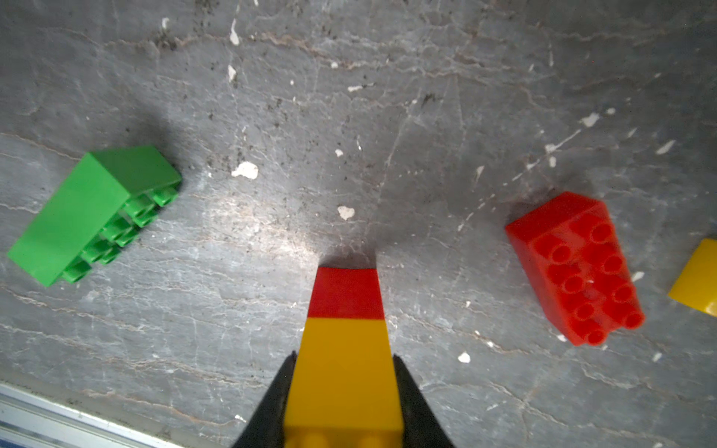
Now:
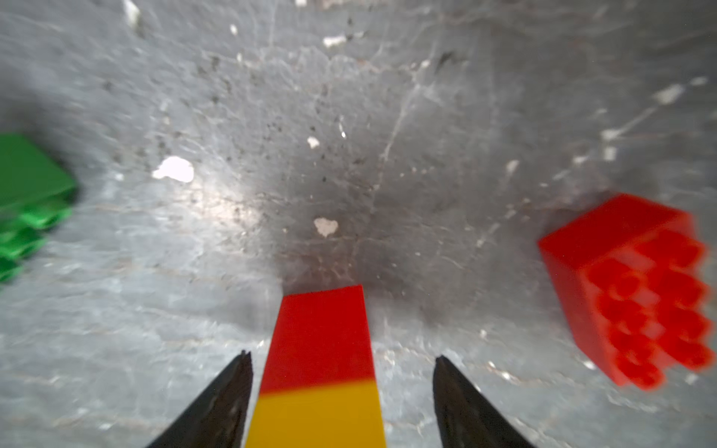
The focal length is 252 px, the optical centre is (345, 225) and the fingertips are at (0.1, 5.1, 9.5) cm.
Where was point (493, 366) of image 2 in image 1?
[478, 334]
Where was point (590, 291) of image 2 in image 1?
[539, 260]
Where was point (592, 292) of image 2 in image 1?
[540, 261]
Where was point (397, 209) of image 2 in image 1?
[397, 201]
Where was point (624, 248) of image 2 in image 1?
[560, 226]
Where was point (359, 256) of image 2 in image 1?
[369, 235]
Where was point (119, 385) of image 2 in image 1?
[185, 335]
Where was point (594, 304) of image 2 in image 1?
[544, 272]
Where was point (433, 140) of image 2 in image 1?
[421, 151]
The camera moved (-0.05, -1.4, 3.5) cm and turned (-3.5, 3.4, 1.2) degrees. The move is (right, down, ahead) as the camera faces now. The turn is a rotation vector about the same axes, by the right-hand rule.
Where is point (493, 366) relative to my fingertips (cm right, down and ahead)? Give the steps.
In image 1: (478, 334)
Lens distortion: small
With the camera's turn undone = (478, 334) rotated by (3.5, -3.4, -1.2) degrees = (459, 311)
Parallax in y = 311 - 366 = -55 px
Pixels from centre = 311 - 225 = 86 px
Depth = (focal length * move down - pixels from centre * move ahead) / parallax = (252 * (-1.4) - 86 * 3.5) / (-55) = (-352.8 - 301) / (-55) = -653.8 / (-55) = 11.9 cm
Right of the camera ~ 7.0 cm
Down from the camera ~ 6.3 cm
Offset = (right, down, depth) - fingertips = (7.0, 6.3, 11.9) - (0.1, 5.1, 9.5) = (6.9, 1.2, 2.4) cm
Would the fingertips close on that exact spot? no
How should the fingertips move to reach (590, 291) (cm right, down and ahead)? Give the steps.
In image 1: (539, 260)
Lens distortion: small
With the camera's turn undone = (539, 260) rotated by (3.5, -3.4, -1.2) degrees = (516, 240)
Parallax in x = 516 - 590 = -74 px
Pixels from centre = 516 - 345 = 171 px
Depth = (focal length * move right - pixels from centre * move ahead) / parallax = (252 * (-0.05) - 171 * 3.5) / (-74) = (-12.6 - 598.5) / (-74) = -611.1 / (-74) = 8.3 cm
Right of the camera ~ 8.1 cm
Down from the camera ~ 2.0 cm
Offset = (right, down, depth) - fingertips = (8.1, 2.0, 8.3) - (0.1, 5.1, 9.5) = (8.0, -3.1, -1.2) cm
Would the fingertips close on that exact spot? no
